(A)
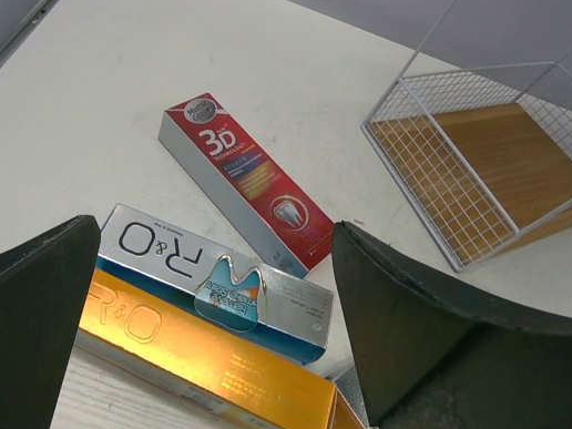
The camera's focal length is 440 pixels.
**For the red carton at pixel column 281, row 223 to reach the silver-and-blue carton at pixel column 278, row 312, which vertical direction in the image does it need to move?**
down

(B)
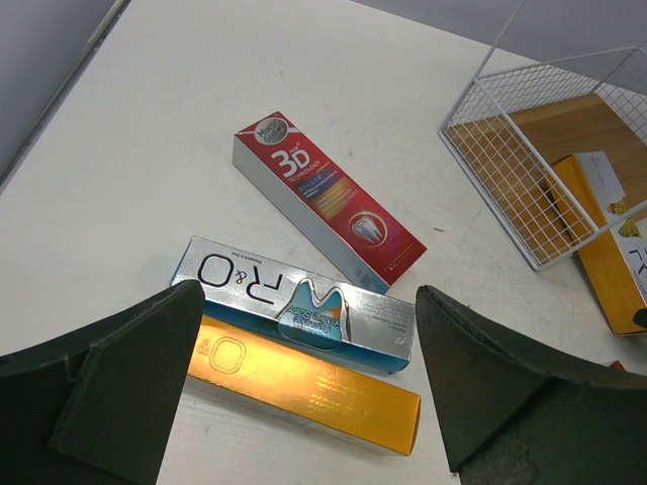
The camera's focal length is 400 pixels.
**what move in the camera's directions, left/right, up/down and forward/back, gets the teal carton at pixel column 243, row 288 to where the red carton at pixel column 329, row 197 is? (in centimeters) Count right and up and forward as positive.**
(6.4, 7.3, 5.4)

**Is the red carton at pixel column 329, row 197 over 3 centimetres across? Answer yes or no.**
yes

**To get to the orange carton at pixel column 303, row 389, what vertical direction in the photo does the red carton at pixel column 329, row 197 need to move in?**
down

